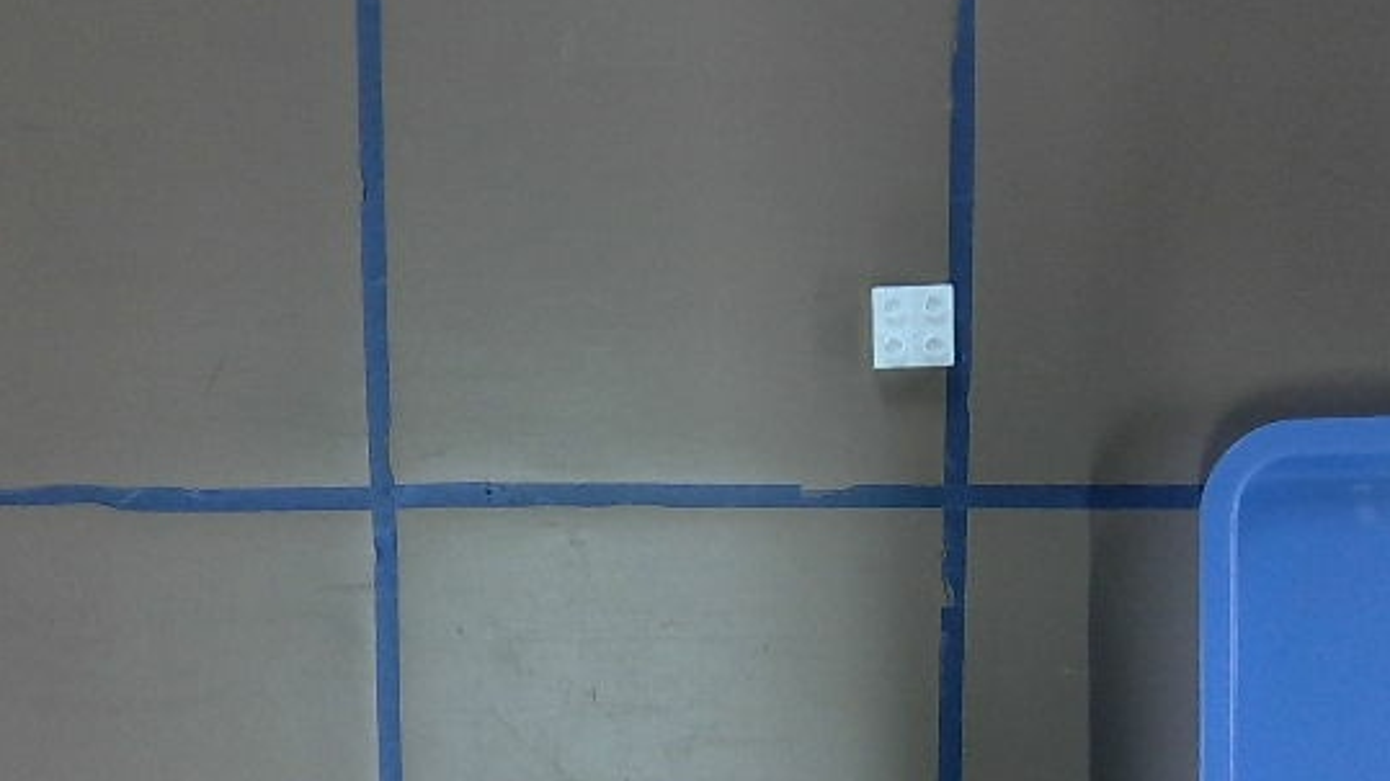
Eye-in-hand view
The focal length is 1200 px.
Estimate the camera's range to the white block located at (909, 315). Answer in inches. 18.5 in.
How wide must the gripper open to fit around the white block located at (909, 315), in inches? 1.2 in.
